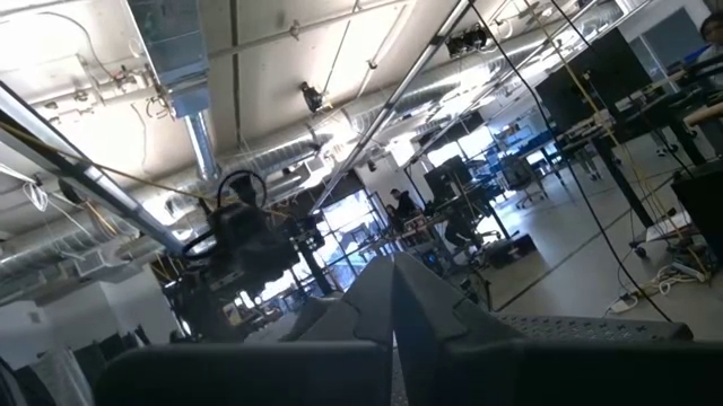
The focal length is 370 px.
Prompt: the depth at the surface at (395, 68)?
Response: 4.68 m

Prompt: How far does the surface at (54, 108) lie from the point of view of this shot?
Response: 2.49 m

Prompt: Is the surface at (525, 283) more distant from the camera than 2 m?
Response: yes

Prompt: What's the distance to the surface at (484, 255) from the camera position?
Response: 4.36 m

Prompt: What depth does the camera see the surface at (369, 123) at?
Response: 5.11 m

